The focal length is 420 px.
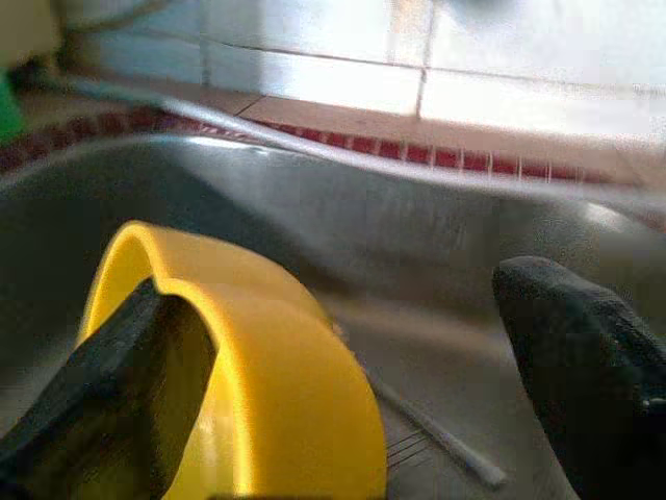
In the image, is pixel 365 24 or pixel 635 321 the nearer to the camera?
pixel 635 321

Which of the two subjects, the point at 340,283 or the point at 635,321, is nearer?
the point at 635,321

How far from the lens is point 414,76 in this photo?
337 mm

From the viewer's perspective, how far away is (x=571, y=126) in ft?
1.075

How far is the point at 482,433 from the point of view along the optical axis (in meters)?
0.296

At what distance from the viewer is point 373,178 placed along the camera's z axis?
29.2 centimetres

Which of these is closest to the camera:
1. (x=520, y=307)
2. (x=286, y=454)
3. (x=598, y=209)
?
(x=286, y=454)

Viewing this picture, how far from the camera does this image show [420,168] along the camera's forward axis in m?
0.285

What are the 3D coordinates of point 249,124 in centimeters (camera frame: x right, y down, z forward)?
(-6.0, -8.8, 30.7)

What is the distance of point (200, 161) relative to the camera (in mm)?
316

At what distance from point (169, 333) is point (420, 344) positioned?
30.1cm

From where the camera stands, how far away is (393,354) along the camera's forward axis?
344 mm

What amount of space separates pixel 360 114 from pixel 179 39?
0.563 ft

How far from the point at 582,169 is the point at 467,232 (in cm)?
10.7

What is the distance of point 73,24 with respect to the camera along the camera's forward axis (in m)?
0.372

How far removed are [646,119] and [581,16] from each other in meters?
0.094

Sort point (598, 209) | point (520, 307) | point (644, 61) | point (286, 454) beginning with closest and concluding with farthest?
point (286, 454) → point (520, 307) → point (598, 209) → point (644, 61)

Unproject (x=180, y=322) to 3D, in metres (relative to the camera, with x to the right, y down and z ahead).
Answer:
(-0.026, 0.013, 0.072)

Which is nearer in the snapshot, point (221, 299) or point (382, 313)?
point (221, 299)

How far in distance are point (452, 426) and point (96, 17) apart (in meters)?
0.449

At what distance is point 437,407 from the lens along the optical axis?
0.313m

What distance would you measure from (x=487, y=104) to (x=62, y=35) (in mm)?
374

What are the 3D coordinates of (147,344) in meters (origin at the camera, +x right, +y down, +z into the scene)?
(-0.028, 0.015, 0.064)
